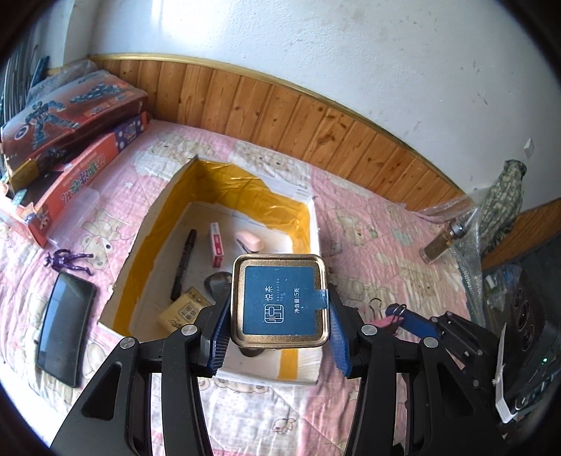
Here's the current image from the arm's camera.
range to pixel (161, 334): 242 millimetres
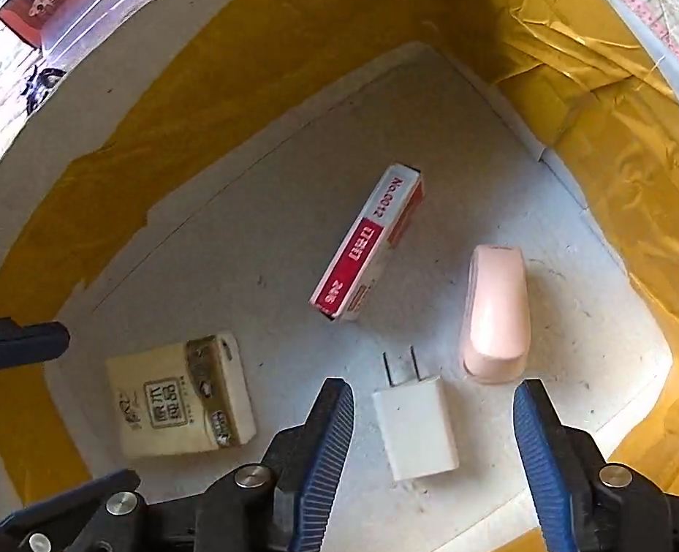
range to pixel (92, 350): 242 millimetres
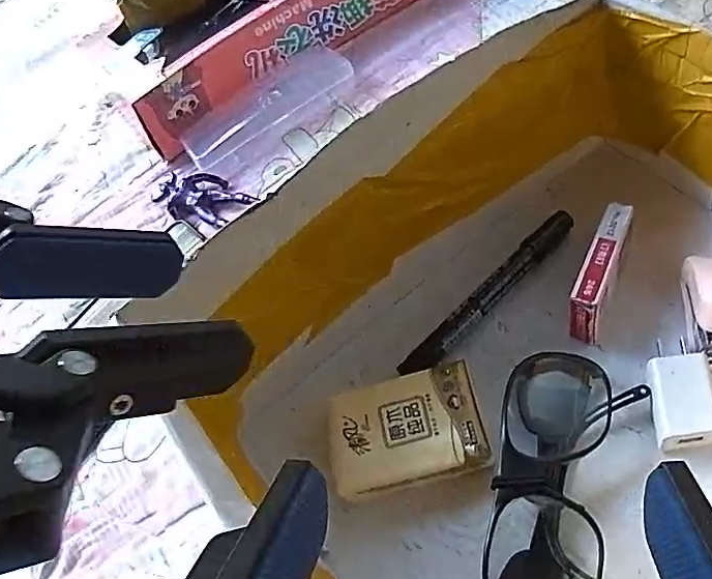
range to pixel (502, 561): 250 millimetres
